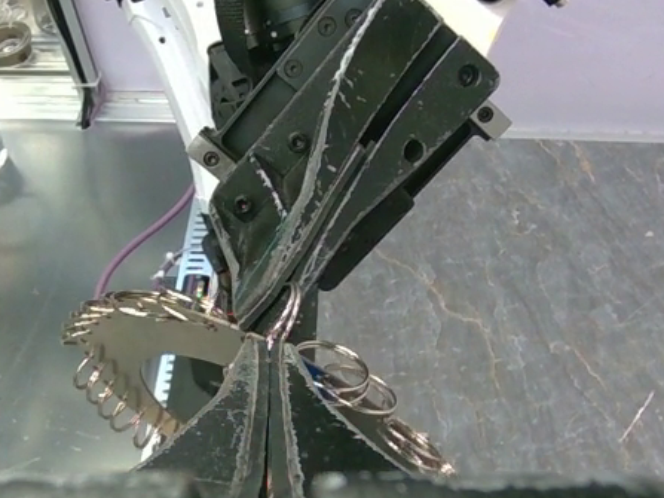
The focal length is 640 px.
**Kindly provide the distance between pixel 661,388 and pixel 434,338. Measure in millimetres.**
About 223 mm, straight-line.

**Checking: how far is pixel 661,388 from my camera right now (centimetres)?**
64.8 cm, roughly.

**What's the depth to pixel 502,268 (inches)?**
28.7 in, roughly.

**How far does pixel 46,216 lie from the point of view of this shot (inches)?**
The camera is 29.7 in from pixel 46,216.

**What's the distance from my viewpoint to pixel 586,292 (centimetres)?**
That's 71.4 cm.

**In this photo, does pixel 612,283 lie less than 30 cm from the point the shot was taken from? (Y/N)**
N

